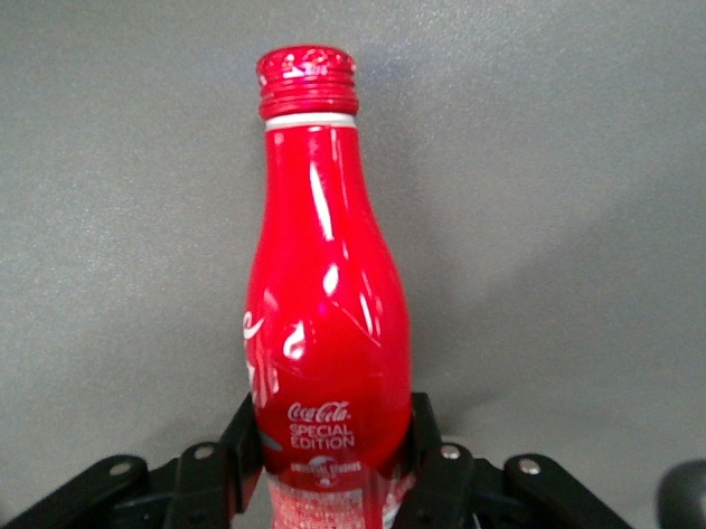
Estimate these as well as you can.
Report the depth value at the bottle near 328,321.
Answer: 11.7 centimetres.
At what distance from the camera does pixel 347,366 appear?
Answer: 11.8 centimetres.
distance the bottle near 328,321 and pixel 283,35
Answer: 10.1 centimetres.
At what distance from the camera does pixel 283,35 appear?
Answer: 14.8 centimetres.
